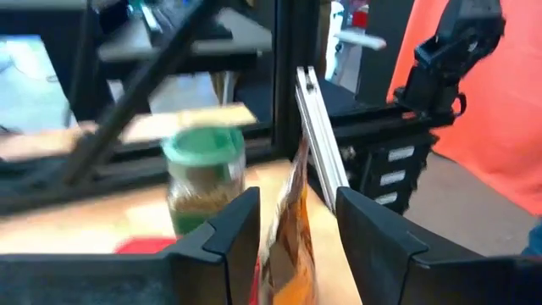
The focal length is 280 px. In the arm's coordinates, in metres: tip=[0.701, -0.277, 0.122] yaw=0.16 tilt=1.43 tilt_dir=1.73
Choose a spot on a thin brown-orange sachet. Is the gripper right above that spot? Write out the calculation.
Thin brown-orange sachet: at (289, 278)
Spot straight below the gripper: (294, 262)
Offset right in the image ≈ -0.002 m
Offset up in the image ≈ 0.000 m
Image right, in the arm's axes = (cos(yaw), sin(yaw)) = (cos(0.16), sin(0.16)) = (0.987, 0.159)
Image up, in the arm's axes = (-sin(yaw), cos(yaw)) = (-0.159, 0.987)
Move = offset right × image right + offset up × image up = -0.002 × (0.987, 0.159) + 0.000 × (-0.159, 0.987) = (-0.002, 0.000) m
Goal = tip + move = (0.701, -0.277) + (-0.002, 0.000) = (0.699, -0.277) m
Distance to move = √((-0.002)² + 0.000²) = 0.002 m
Lined up (within 0.02 m)? 0.002 < 0.02, so yes
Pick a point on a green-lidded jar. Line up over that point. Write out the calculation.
Green-lidded jar: at (204, 151)
Spot straight below the gripper: (294, 262)
Offset right in the image ≈ -0.048 m
Offset up in the image ≈ 0.043 m
Image right, in the arm's axes = (cos(yaw), sin(yaw)) = (cos(0.16), sin(0.16)) = (0.987, 0.159)
Image up, in the arm's axes = (-sin(yaw), cos(yaw)) = (-0.159, 0.987)
Move = offset right × image right + offset up × image up = -0.048 × (0.987, 0.159) + 0.043 × (-0.159, 0.987) = (-0.054, 0.035) m
Goal = tip + move = (0.701, -0.277) + (-0.054, 0.035) = (0.647, -0.242) m
Distance to move = √((-0.054)² + 0.035²) = 0.064 m
Lined up before moving (within 0.02 m)? 0.064 ≥ 0.02, so no
